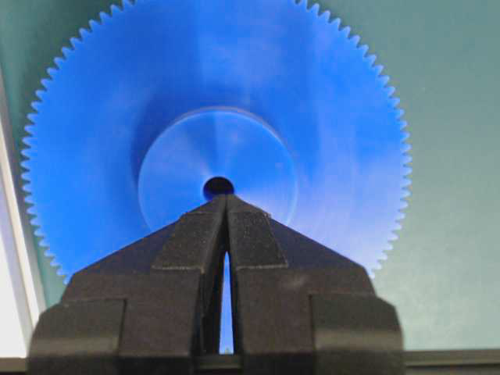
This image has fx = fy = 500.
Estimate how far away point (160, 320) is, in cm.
8.8
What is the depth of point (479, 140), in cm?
21.0
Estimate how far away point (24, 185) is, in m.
0.20
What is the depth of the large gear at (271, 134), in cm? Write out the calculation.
Actual span ≈ 14.8 cm
Endpoints: (24, 139), (405, 132)
Span in the image = sqrt((405 - 24)^2 + (139 - 132)^2) = 381 px
Distance = focal length * actual span / span in the image = 500 * 14.8 / 381 = 19.4 cm
